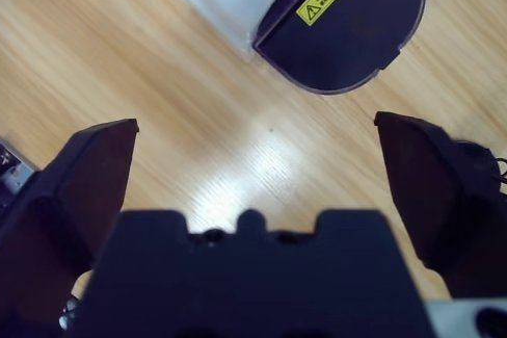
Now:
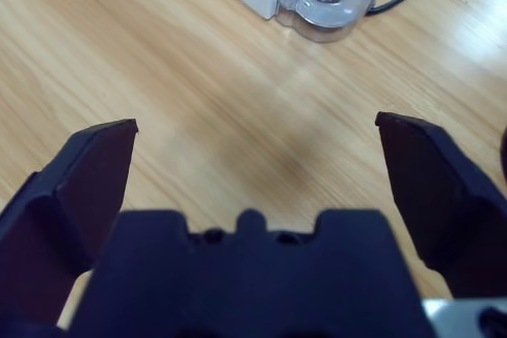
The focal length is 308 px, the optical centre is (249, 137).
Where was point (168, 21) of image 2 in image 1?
[164, 59]
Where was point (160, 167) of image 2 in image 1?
[169, 178]
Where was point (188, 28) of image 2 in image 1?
[181, 66]
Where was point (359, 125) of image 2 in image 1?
[311, 150]
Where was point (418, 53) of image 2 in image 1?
[365, 93]
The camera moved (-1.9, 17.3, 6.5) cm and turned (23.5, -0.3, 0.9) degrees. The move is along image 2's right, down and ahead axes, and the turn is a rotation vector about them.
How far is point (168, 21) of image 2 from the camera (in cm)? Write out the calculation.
Match in image 1: (164, 59)
Lens distortion: small
Without the rotation = (164, 59) rotated by (-23.5, 0.3, -0.9) degrees = (167, 189)
Disparity in y = 189 − 21 = 168 px
Pixels from centre = 189 − 137 = 52 px
Depth = (focal length × move down − pixels from centre × move ahead) ÷ disparity = (308 × 17.3 − 52 × 6.5) ÷ 168 = (5328.4 − 338) ÷ 168 = 4990.4 ÷ 168 = 29.7 cm
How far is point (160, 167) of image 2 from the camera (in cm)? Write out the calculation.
Match in image 1: (169, 178)
Lens distortion: small
Without the rotation = (169, 178) rotated by (-23.5, 0.3, -0.9) degrees = (160, 324)
Disparity in y = 324 − 167 = 157 px
Pixels from centre = 324 − 137 = 187 px
Depth = (focal length × move down − pixels from centre × move ahead) ÷ disparity = (308 × 17.3 − 187 × 6.5) ÷ 157 = (5328.4 − 1215.5) ÷ 157 = 4112.9 ÷ 157 = 26.2 cm
